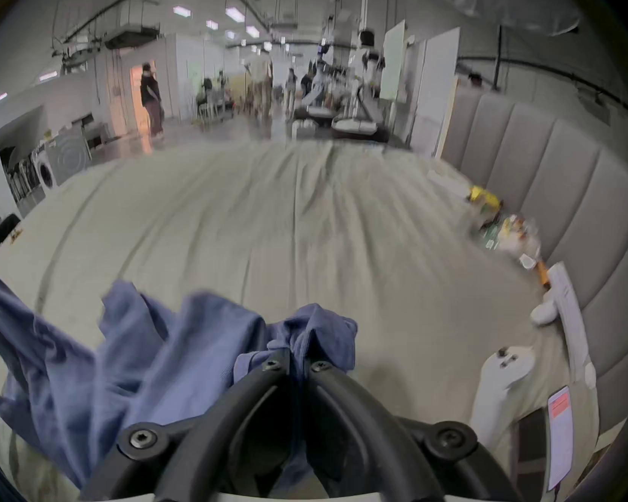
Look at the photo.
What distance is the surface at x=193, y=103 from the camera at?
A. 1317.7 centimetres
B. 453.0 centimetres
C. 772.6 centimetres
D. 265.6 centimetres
B. 453.0 centimetres
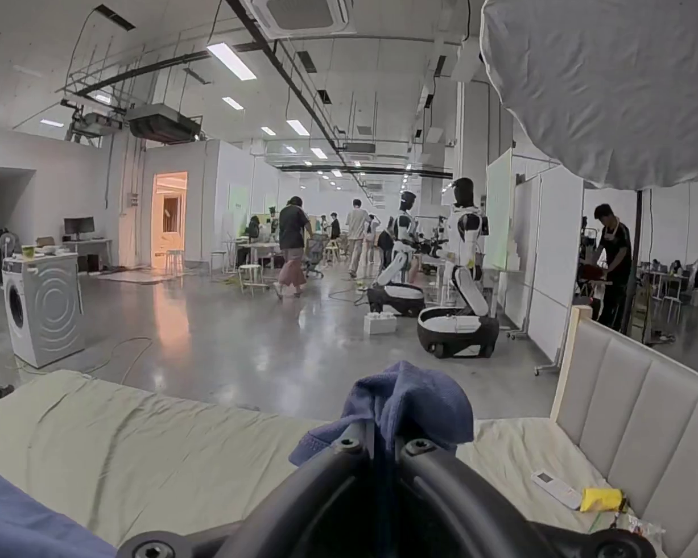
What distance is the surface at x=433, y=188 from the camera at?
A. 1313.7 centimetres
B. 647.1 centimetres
B. 647.1 centimetres
